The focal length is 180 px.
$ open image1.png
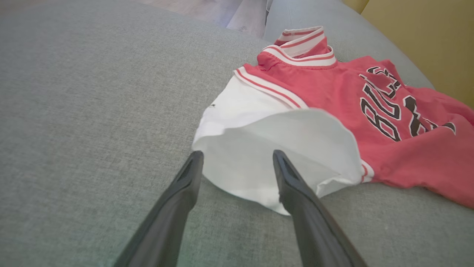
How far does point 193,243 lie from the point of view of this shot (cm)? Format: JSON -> {"estimate_cm": 9.8}
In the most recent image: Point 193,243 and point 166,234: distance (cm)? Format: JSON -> {"estimate_cm": 4.4}
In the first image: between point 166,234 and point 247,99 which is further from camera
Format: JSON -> {"estimate": "point 247,99"}
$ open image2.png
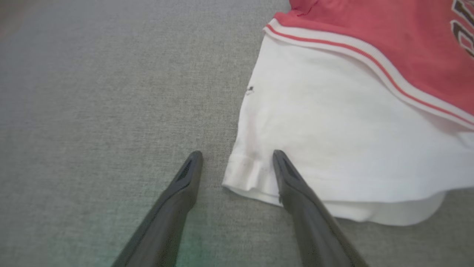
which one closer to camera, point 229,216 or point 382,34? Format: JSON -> {"estimate": "point 229,216"}
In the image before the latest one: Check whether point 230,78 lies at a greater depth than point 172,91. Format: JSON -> {"estimate": true}
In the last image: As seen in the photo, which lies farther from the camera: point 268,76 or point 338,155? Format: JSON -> {"estimate": "point 268,76"}
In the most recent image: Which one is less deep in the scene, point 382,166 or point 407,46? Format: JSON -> {"estimate": "point 382,166"}
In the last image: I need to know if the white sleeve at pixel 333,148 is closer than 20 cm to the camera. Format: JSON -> {"estimate": true}
